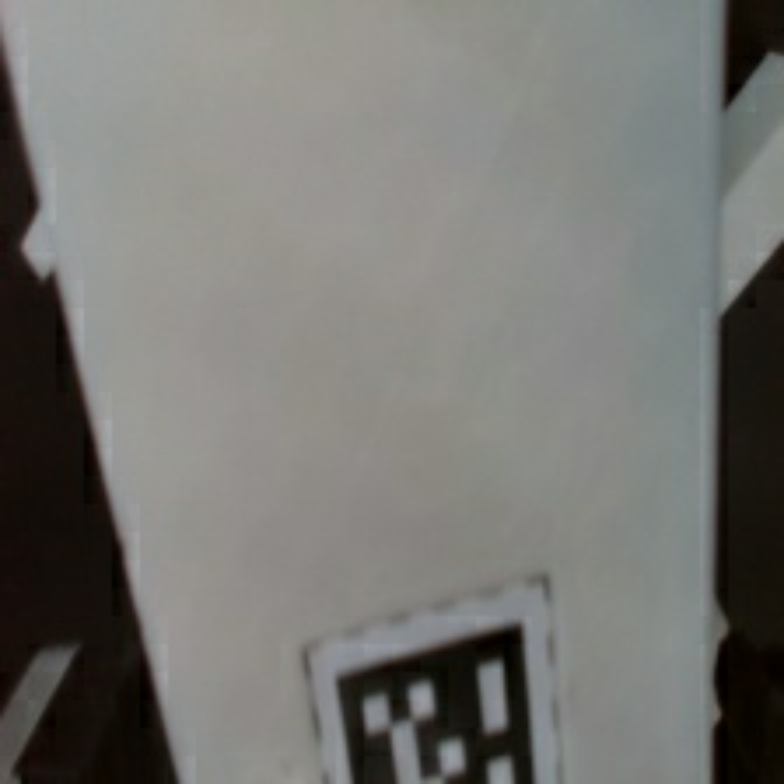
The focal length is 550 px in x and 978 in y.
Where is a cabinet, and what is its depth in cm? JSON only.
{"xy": [386, 316], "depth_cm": 4.4}
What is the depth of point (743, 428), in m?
0.232
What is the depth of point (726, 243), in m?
0.183
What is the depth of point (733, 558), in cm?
24.7
